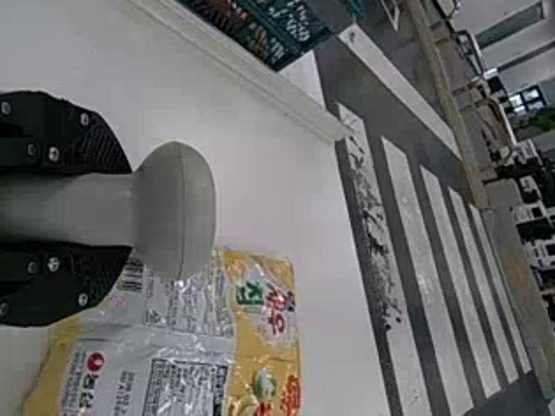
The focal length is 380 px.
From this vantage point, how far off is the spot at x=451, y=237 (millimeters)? 4233 millimeters
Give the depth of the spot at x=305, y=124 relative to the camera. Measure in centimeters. 63.1 centimeters
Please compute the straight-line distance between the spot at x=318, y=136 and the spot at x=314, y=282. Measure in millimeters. 266 millimeters
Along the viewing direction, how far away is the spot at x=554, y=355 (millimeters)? 6031 millimeters
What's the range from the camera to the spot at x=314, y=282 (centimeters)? 51.1 centimeters
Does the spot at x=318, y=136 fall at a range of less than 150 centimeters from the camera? Yes
